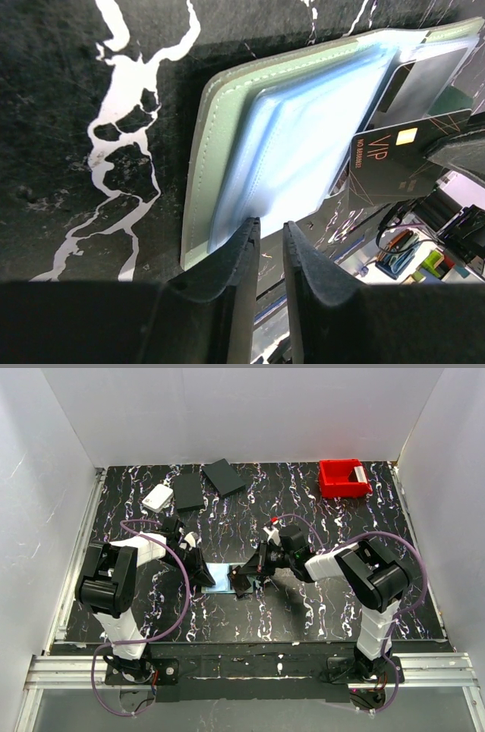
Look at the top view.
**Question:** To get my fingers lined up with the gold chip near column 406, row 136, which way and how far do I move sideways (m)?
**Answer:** right by 0.065

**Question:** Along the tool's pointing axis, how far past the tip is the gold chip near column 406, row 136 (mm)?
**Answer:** 34

